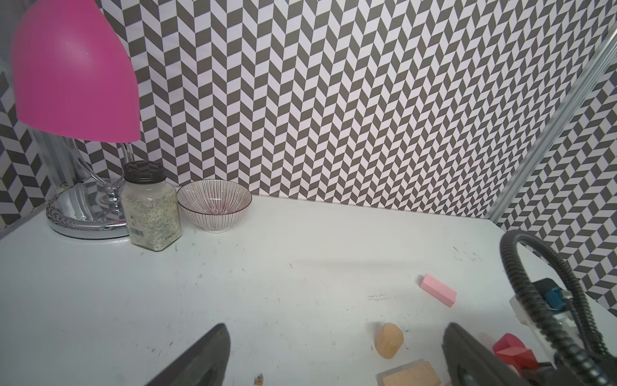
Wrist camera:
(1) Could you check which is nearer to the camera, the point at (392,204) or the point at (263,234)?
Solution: The point at (263,234).
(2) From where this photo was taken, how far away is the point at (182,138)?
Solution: About 44.7 centimeters.
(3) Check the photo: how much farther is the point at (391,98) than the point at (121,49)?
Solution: About 32.2 centimeters.
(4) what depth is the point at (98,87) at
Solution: About 19.5 centimeters.
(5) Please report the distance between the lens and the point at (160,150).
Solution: About 44.8 centimeters.
